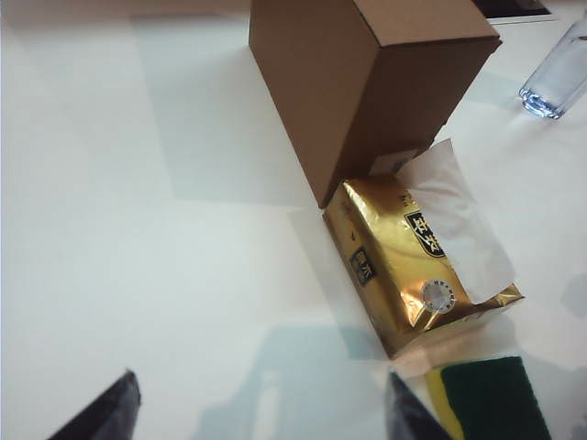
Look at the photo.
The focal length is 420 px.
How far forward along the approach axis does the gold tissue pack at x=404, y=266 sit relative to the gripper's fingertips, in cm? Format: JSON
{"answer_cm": 18.4}
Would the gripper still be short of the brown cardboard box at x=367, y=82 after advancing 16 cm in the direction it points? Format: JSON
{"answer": true}
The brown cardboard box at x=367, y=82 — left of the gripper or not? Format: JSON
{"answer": false}
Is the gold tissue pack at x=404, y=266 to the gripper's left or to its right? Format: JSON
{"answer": "right"}
